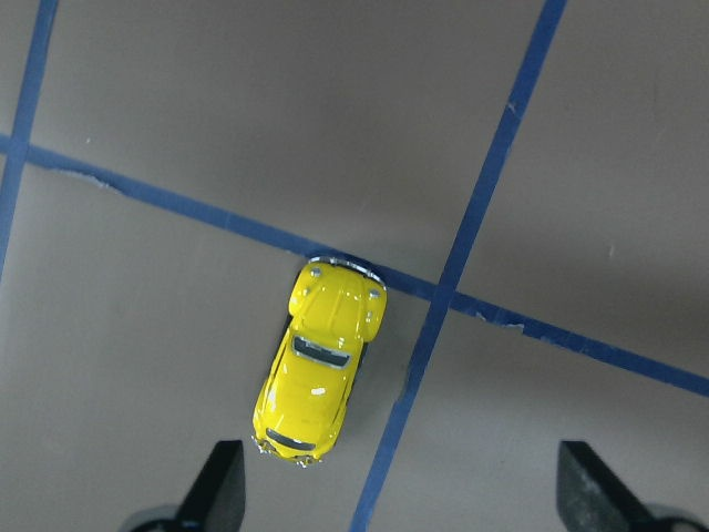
Which horizontal and vertical shift centers the end effector on the yellow car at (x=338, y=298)?
=> To line the gripper up with the yellow car, it should move 2.3 centimeters left and 3.2 centimeters up.
From the fingertips, how far forward (along the gripper axis) is the yellow car?
=> Along where the gripper points, the separation between its tips and the yellow car is 9.6 centimeters.
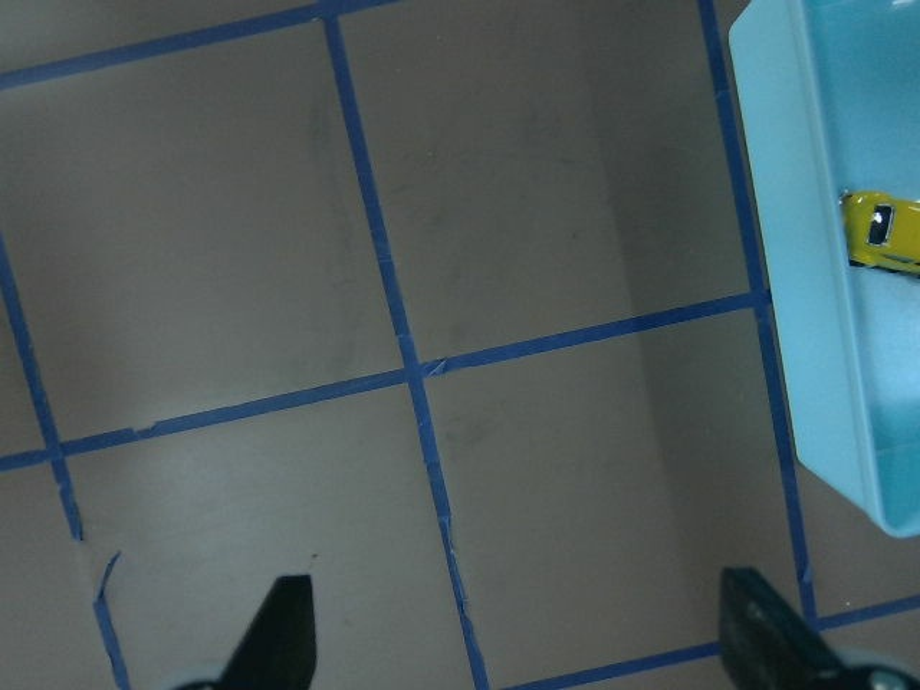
Which horizontal and vertical shift centers the end effector on the yellow car?
=> To line the gripper up with the yellow car, it should move 24.9 centimeters right and 10.6 centimeters up.
From the fingertips, how far forward (along the gripper axis) is the yellow car?
=> Along where the gripper points, the separation between its tips and the yellow car is 27.2 centimeters.
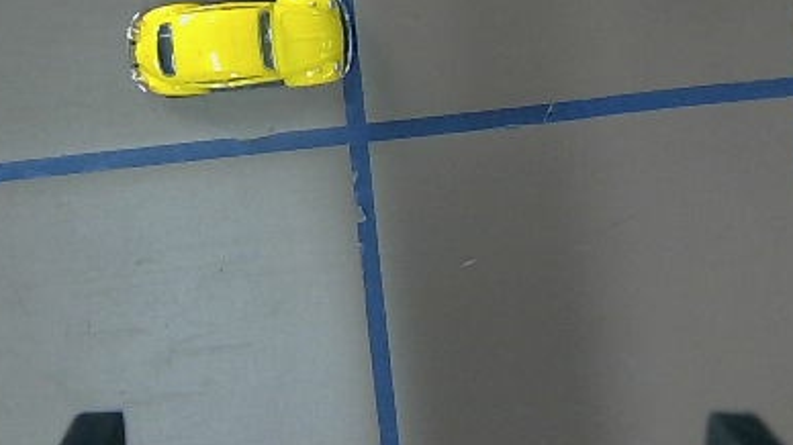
Which horizontal and vertical shift centers the end effector on the yellow car?
=> To line the gripper up with the yellow car, it should move 8.4 centimeters left and 4.5 centimeters up.
From the fingertips, how far forward (along the gripper axis) is the yellow car?
=> Along where the gripper points, the separation between its tips and the yellow car is 30.5 centimeters.
